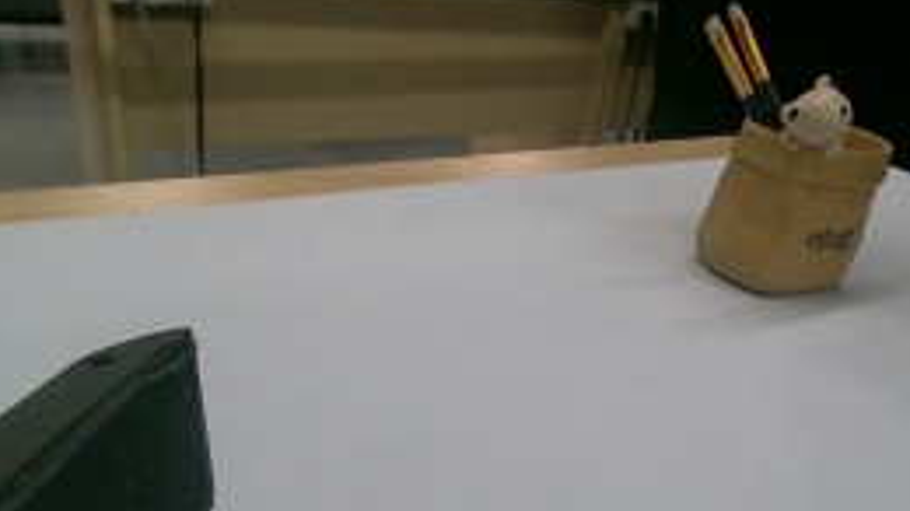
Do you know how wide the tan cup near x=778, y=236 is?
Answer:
3.0 inches
